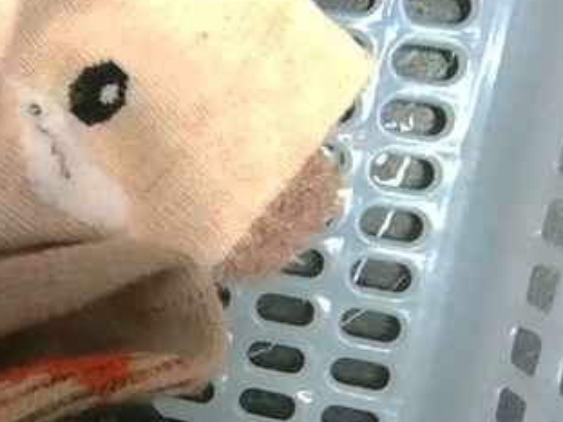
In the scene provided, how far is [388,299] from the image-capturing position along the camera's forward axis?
148mm

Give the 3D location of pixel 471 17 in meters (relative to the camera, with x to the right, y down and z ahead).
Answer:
(0.031, -0.032, 0.143)

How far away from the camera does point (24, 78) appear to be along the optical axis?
10.7 centimetres

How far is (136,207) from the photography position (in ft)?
0.375

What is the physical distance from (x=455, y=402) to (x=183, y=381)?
0.183 feet

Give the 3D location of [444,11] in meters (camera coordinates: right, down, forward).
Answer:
(0.026, -0.033, 0.144)

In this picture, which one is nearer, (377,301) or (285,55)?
(285,55)

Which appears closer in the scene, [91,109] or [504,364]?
[91,109]

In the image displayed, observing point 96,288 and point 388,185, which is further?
point 388,185

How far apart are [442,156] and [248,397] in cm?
5.7

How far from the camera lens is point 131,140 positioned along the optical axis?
113mm

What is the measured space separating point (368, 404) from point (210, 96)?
2.67 inches

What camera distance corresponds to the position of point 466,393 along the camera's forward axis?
143mm

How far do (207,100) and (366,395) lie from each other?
0.066 m

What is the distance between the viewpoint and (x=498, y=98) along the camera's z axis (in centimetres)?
14.3

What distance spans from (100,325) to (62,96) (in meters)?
0.034

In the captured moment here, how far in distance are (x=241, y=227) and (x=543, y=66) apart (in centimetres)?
5.6

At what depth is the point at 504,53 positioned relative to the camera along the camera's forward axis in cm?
14.2

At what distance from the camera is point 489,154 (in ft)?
0.471

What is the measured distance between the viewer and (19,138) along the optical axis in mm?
105

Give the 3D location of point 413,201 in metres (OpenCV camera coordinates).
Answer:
(0.022, -0.001, 0.146)
